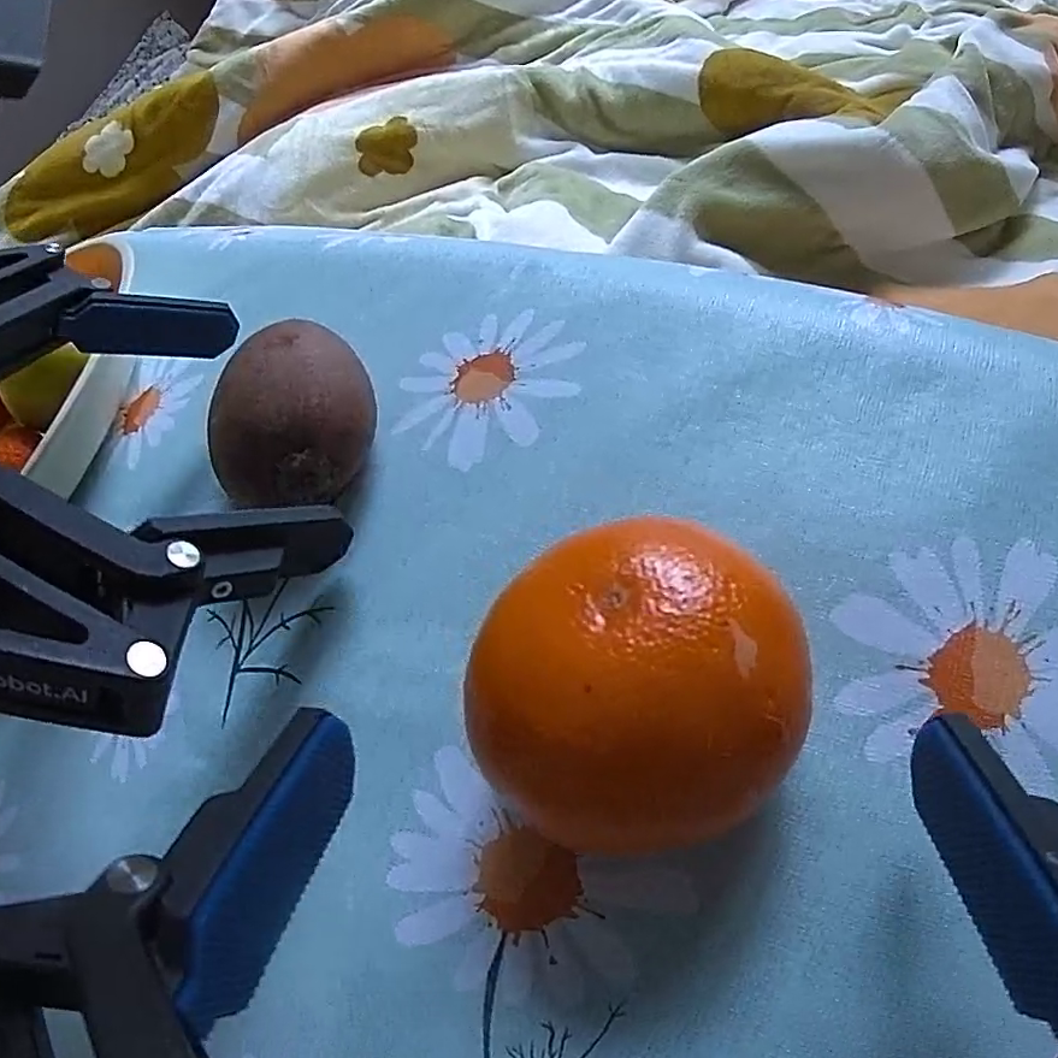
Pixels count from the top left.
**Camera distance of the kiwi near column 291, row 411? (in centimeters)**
About 16.7 centimeters.

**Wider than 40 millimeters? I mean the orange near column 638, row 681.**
Yes.

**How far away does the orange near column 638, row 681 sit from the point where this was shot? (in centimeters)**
About 10.3 centimeters.

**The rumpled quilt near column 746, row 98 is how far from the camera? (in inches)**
About 20.0 inches.

